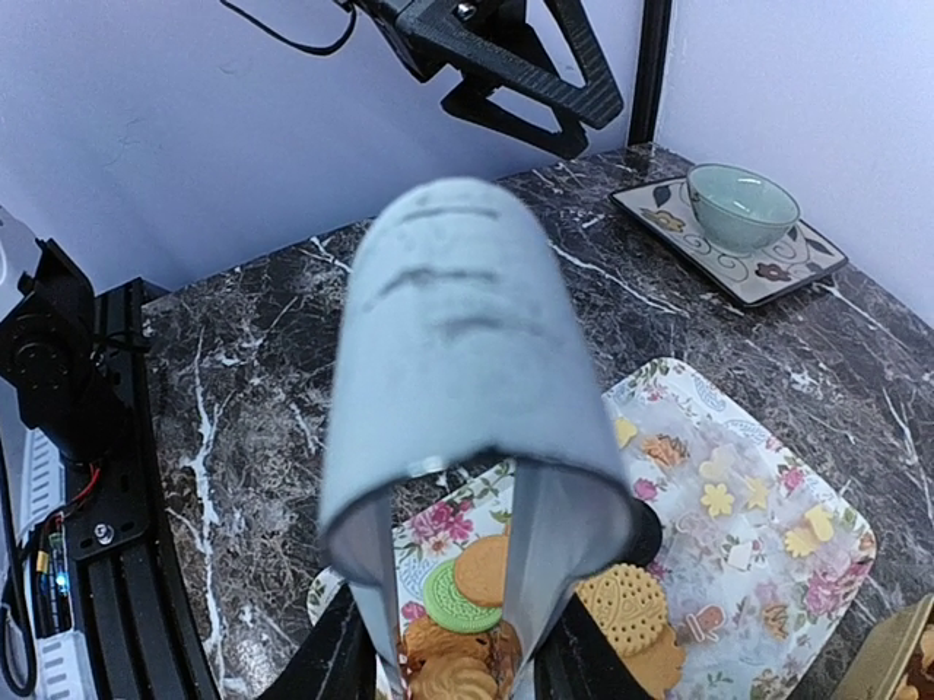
[request] If the goal is to get the golden cookie located at (657,664) farther from the photo's vertical midline, should I tap its left or right side?
[reply] left
[request] If the arm reached for the image centre instead of the golden cookie located at (657,664), which way would it need to shift to reach the golden cookie located at (657,664), right or left?
[reply] right
